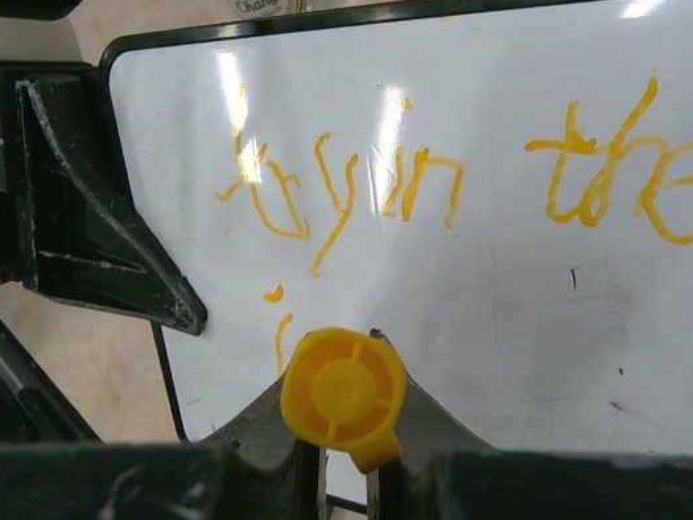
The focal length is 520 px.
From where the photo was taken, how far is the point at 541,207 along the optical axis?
0.515ft

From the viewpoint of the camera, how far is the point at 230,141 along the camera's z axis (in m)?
0.202

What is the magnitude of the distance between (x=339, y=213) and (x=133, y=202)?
10.3 cm

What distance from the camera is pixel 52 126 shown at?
21.0 cm

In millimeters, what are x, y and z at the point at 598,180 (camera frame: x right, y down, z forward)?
(73, -23, 147)

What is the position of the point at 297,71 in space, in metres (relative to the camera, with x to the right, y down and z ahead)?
(-0.017, -0.065, 0.180)

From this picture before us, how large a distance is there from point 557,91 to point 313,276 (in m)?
0.108

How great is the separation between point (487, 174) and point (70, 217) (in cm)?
18.7

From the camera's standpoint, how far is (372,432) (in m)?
0.074

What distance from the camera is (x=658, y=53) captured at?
0.434 ft

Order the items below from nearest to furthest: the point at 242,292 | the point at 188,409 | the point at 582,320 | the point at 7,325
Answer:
the point at 582,320 → the point at 242,292 → the point at 188,409 → the point at 7,325

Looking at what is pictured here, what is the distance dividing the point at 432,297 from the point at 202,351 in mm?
121

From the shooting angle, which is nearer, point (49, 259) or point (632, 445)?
point (632, 445)

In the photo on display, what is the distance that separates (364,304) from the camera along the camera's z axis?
19.7 cm

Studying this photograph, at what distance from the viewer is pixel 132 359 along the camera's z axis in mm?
371

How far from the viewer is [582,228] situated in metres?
0.153

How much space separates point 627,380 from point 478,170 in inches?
3.26

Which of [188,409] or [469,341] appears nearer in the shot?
[469,341]

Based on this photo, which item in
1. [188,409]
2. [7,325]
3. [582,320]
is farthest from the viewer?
[7,325]

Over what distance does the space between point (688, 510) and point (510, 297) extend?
0.141 metres

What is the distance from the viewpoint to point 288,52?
17.9 centimetres

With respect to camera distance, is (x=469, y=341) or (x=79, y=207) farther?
(x=79, y=207)

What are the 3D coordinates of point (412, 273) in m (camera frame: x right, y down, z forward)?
(0.024, 0.005, 0.184)
